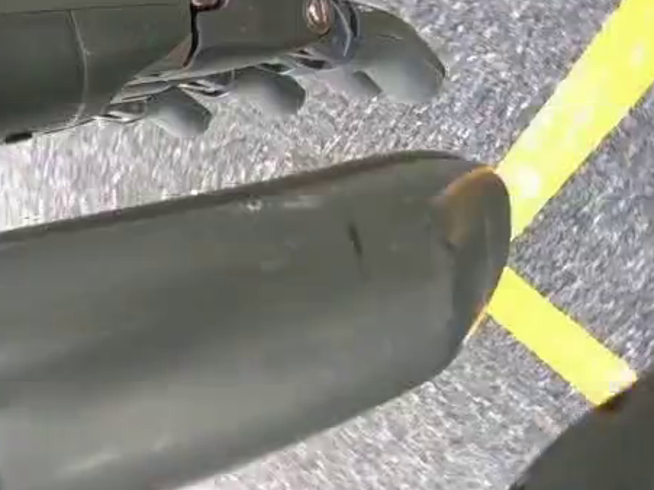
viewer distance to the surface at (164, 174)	866 mm
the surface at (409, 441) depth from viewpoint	811 mm
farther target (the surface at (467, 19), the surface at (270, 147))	the surface at (270, 147)
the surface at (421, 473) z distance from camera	823 mm
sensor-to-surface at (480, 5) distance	560 mm
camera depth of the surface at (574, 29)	529 mm
